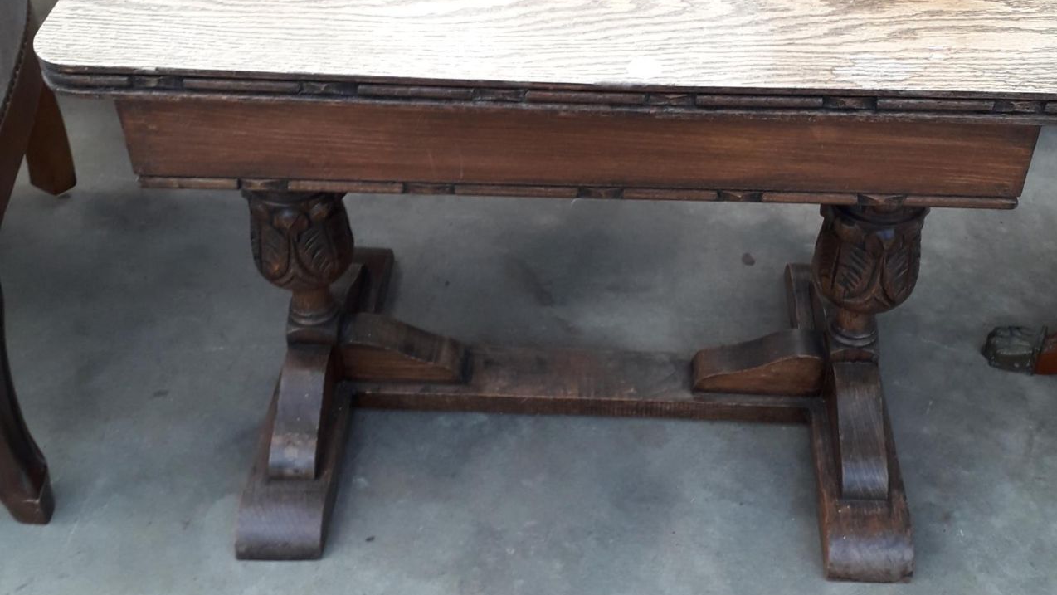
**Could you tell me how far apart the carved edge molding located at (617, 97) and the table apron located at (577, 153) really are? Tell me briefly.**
About 0.09m.

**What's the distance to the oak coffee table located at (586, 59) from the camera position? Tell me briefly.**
1.33m.

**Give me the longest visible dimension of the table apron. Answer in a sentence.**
It's 0.67m long.

